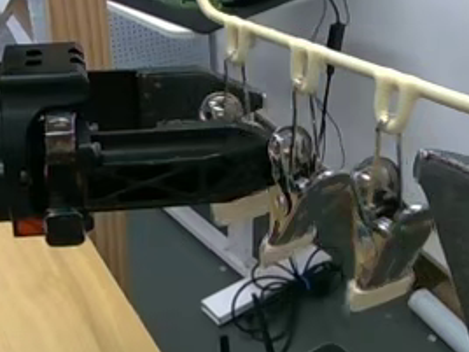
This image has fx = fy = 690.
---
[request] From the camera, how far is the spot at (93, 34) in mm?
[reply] 522 mm
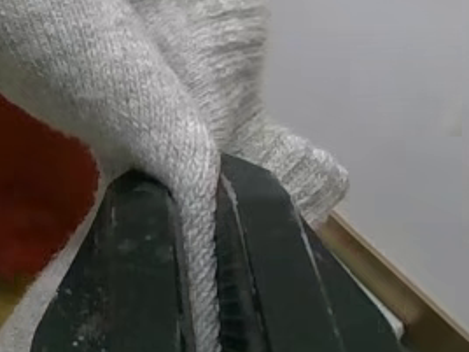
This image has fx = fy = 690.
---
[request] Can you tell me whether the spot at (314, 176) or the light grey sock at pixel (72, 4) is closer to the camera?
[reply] the light grey sock at pixel (72, 4)
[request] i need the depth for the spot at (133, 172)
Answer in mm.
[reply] 88 mm
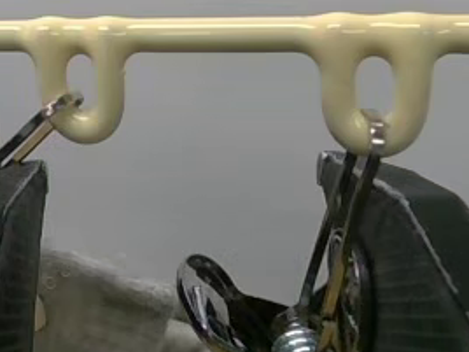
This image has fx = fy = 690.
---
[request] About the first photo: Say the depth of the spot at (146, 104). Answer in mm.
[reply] 239 mm
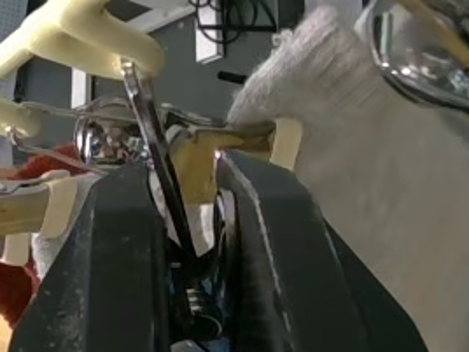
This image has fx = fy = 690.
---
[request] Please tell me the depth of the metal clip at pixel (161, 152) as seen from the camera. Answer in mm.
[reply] 95 mm
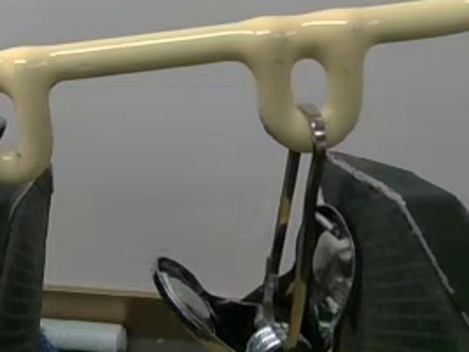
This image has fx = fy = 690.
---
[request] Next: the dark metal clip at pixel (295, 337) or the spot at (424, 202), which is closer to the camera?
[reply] the spot at (424, 202)
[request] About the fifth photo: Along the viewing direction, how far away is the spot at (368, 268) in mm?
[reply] 89 mm
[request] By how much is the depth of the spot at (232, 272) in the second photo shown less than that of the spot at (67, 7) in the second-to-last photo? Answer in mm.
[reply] 21 mm
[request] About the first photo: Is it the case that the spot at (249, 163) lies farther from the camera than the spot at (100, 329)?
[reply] nope
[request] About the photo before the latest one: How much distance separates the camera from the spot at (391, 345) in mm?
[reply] 70 mm
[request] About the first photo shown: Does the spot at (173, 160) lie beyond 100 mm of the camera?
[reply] yep
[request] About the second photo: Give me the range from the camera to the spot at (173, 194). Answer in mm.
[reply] 84 mm
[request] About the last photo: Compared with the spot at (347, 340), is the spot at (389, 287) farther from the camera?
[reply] nope
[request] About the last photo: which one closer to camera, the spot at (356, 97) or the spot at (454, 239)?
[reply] the spot at (454, 239)
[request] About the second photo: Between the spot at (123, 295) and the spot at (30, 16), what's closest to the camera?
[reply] the spot at (123, 295)
